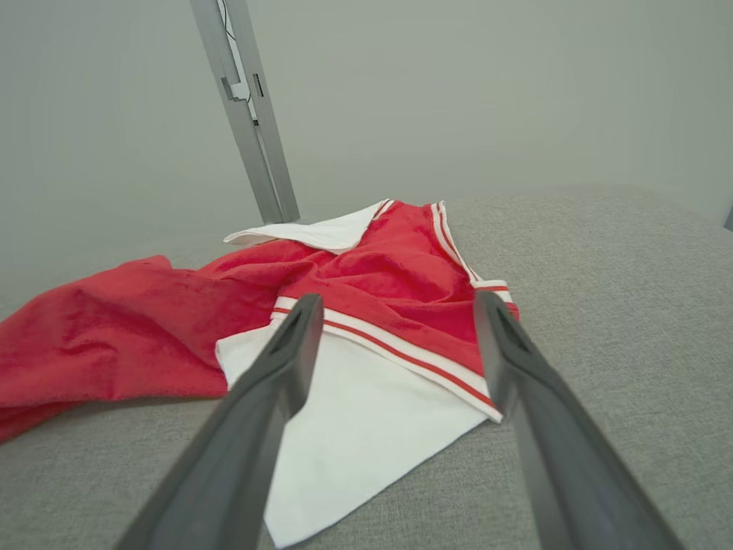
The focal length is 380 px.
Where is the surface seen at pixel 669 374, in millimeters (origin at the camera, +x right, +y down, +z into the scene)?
(174, 57, 205)

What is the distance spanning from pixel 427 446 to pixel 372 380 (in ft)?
0.156

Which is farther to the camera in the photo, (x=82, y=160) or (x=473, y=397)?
(x=82, y=160)

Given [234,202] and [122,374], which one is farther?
[234,202]

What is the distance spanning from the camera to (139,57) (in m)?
0.592

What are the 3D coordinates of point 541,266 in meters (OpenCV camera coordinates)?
(0.143, -0.006, 0.300)

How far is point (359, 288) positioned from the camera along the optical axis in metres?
0.276

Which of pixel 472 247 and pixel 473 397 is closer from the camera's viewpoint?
pixel 473 397

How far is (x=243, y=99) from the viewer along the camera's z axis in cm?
63.0

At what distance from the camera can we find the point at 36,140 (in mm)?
656

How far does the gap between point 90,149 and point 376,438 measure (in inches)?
29.25

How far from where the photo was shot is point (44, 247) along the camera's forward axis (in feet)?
2.525

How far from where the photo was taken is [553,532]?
0.058 metres

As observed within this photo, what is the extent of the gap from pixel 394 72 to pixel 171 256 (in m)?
0.449

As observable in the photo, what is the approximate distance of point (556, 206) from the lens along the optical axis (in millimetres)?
395

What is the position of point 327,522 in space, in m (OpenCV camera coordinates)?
(-0.017, 0.111, 0.168)

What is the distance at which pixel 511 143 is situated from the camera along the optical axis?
67.5 centimetres

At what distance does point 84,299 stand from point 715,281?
0.440 metres

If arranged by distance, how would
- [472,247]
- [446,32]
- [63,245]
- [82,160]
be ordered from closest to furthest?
[472,247], [446,32], [82,160], [63,245]

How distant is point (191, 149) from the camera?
26.45 inches

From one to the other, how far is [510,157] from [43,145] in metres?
0.832

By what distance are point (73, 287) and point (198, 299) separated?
88mm

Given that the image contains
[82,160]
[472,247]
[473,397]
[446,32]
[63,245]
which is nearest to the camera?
[473,397]
